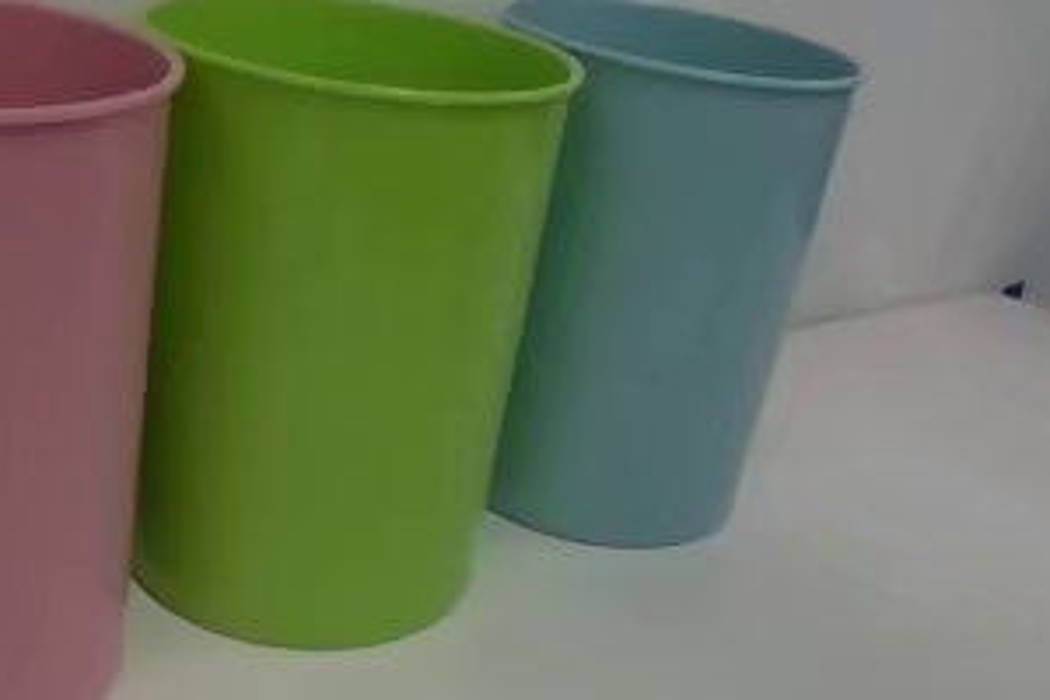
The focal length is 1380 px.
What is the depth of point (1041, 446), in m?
0.798
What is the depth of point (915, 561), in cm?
65.8
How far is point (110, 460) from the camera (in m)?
0.445
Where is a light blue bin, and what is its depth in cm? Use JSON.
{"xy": [687, 201], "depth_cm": 56.6}
